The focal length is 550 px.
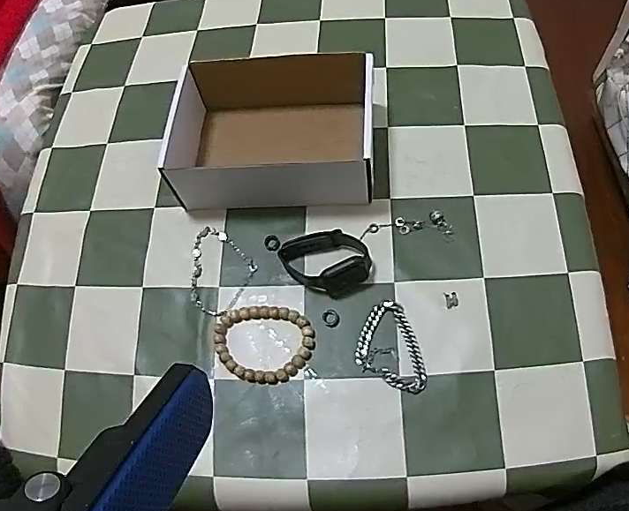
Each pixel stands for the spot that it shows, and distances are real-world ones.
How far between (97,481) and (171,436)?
0.021 meters

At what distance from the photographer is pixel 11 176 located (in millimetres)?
608

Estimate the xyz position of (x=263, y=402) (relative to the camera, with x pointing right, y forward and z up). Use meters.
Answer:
(-0.044, 0.431, -0.118)

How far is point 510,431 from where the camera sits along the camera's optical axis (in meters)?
0.393

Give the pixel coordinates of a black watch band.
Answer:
(327, 263)

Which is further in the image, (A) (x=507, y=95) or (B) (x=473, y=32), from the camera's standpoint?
(B) (x=473, y=32)

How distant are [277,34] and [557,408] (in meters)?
0.488

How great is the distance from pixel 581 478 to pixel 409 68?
0.436m

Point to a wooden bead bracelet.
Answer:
(265, 342)

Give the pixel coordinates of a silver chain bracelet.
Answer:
[393, 349]

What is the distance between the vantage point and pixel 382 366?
429mm

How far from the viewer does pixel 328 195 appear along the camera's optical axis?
0.479 m

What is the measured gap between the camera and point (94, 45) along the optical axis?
632 mm

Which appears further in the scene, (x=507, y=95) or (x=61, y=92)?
(x=61, y=92)

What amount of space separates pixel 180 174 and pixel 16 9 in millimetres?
454

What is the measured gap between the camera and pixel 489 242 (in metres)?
0.459

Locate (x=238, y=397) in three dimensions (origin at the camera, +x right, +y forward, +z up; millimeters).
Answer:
(-65, 435, -115)

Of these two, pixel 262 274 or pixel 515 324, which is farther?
pixel 262 274

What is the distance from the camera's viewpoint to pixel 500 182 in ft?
1.578

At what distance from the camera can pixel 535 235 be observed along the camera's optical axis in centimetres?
45.5
